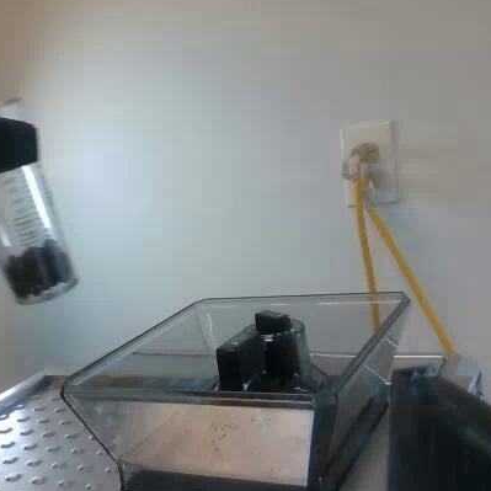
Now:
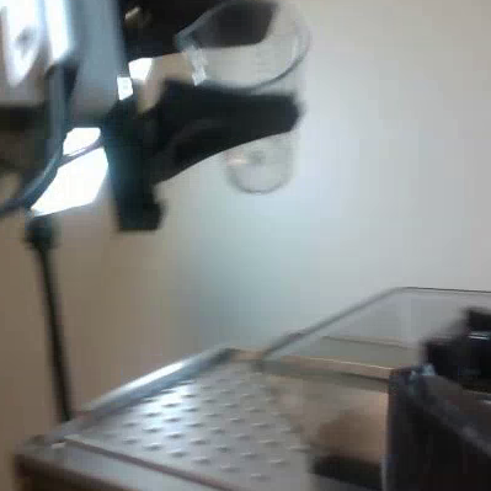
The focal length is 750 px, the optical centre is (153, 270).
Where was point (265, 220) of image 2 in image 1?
[86, 242]
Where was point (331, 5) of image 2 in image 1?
[129, 30]
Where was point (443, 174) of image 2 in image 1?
[245, 186]
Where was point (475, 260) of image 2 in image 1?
[281, 264]
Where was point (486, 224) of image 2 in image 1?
[287, 230]
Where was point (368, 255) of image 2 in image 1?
[186, 267]
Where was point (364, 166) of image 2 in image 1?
[175, 183]
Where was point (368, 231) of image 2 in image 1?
[184, 245]
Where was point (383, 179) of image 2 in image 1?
[193, 194]
